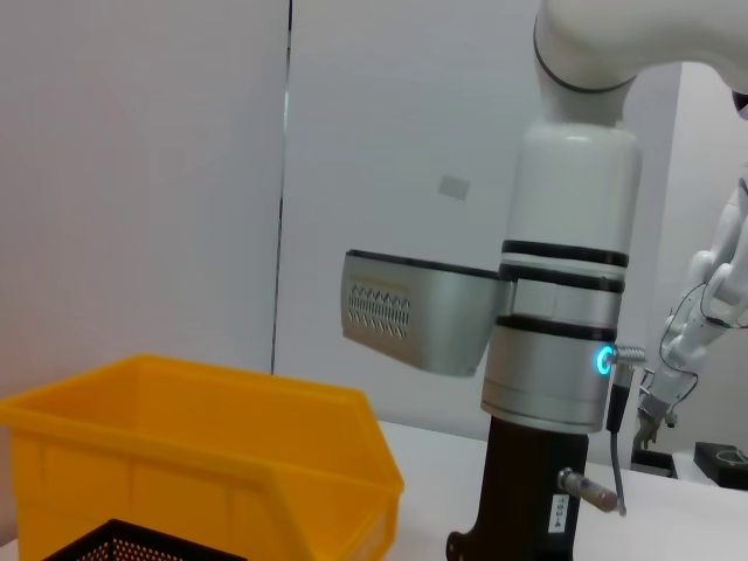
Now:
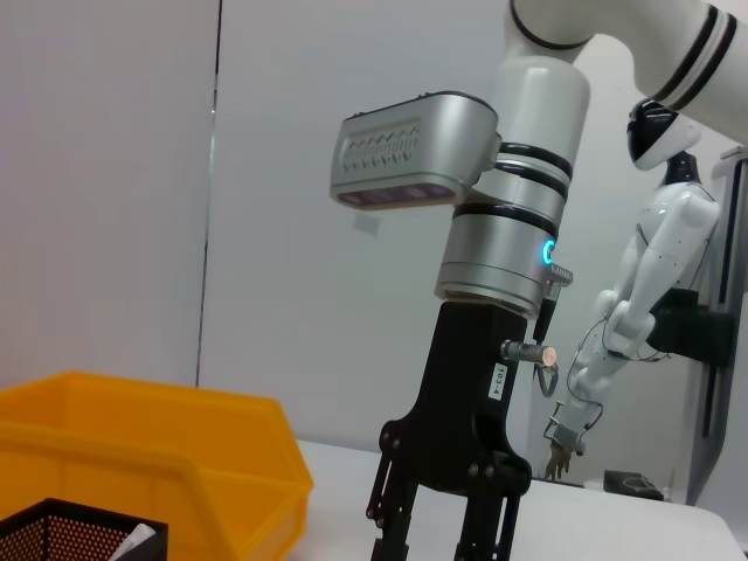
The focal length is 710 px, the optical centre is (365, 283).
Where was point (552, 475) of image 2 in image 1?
[638, 446]
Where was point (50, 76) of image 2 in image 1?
[112, 31]
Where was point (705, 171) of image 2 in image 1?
out of view
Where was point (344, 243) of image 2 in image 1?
[428, 210]
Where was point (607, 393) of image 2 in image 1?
[703, 362]
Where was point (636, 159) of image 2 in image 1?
[741, 108]
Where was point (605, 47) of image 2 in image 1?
out of view
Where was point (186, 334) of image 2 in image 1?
[261, 308]
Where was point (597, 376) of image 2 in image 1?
[694, 345]
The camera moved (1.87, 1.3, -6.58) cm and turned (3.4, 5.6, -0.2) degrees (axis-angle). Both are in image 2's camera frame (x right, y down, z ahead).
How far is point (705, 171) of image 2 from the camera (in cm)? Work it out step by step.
Match in image 1: out of view, so can't triangulate
Estimated depth ≈ 223.0 cm
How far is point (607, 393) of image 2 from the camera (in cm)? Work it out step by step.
Match in image 1: (703, 362)
Lens distortion: small
Without the rotation = (703, 362) rotated by (-3.4, -5.6, 0.2) degrees = (623, 402)
Shift in x = 623 − 607 = 16 px
Pixels from centre = 623 − 365 = 258 px
Depth = (focal length × move right − pixels from centre × move ahead) ÷ shift = (710 × 1.87 − 258 × (-6.58)) ÷ 16 = (1327.7 − (-1697.64)) ÷ 16 = 3025.34 ÷ 16 = 189.1 cm
